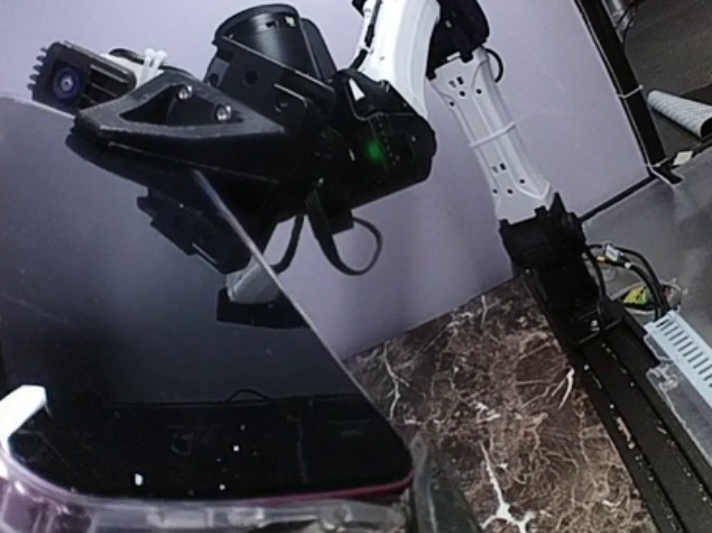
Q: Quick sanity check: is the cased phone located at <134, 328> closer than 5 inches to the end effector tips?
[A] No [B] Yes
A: [B]
